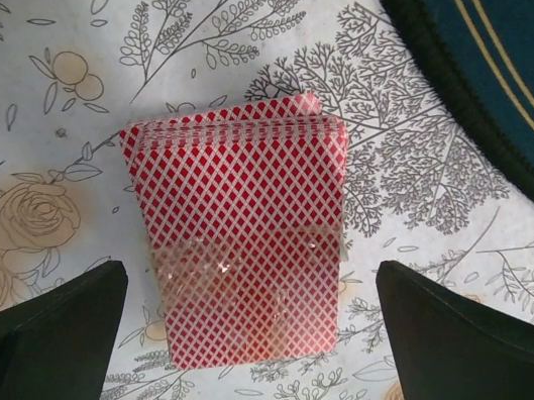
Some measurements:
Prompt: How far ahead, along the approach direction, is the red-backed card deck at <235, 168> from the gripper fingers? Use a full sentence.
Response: The fingertips would draw level with the red-backed card deck at <235, 168> after a forward move of 1.1 cm.

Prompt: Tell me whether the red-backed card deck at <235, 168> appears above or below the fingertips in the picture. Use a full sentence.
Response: In the picture, the red-backed card deck at <235, 168> is above the fingertips.

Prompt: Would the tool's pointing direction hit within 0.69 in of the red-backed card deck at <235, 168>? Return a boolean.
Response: False

